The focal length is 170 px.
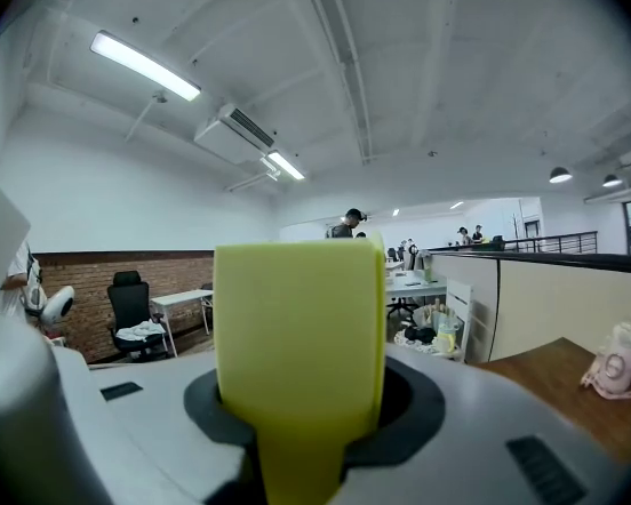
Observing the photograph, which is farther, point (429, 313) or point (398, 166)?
point (398, 166)

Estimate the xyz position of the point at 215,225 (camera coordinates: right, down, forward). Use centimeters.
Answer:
(-201.3, -54.6, 318.6)

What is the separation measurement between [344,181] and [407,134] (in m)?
1.855

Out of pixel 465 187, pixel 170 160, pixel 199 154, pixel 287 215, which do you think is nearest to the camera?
pixel 170 160

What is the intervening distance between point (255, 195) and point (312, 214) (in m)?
1.633

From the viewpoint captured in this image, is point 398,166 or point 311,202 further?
point 311,202

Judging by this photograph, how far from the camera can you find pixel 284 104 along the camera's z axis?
2.112 m

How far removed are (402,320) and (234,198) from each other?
4.153 metres

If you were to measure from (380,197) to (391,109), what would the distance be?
6.657ft

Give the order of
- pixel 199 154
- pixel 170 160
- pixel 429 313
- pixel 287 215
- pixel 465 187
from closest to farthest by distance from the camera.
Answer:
pixel 429 313
pixel 170 160
pixel 199 154
pixel 465 187
pixel 287 215

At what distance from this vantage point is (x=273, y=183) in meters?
4.580

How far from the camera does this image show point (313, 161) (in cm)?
384.3

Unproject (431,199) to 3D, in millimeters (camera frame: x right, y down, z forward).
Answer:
(2755, -1278, 3558)

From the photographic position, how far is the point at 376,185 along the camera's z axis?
3.981m

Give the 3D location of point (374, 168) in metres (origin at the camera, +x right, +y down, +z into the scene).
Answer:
(1.456, -2.097, 3.928)

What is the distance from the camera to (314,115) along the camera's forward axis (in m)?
2.428

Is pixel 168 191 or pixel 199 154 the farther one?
pixel 199 154

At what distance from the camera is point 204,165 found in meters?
2.875

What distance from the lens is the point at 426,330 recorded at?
1.019 m

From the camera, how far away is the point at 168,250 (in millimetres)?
2265

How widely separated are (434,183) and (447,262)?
3.111 m

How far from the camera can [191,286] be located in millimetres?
2584

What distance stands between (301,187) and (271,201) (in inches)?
41.14
